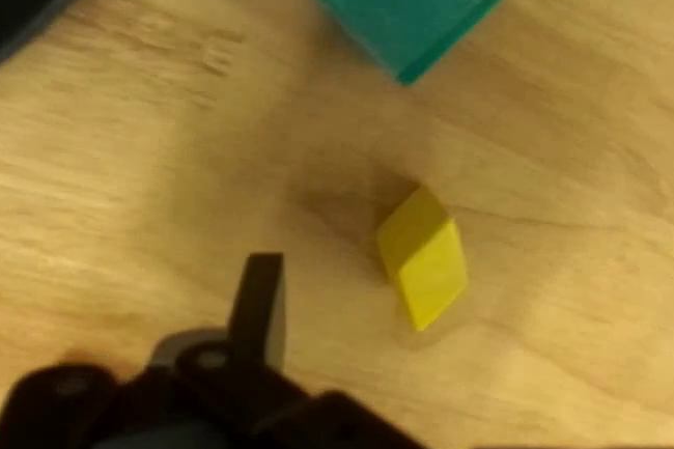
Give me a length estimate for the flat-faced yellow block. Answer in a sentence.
I'd say 0.031 meters.
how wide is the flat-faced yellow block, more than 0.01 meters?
yes
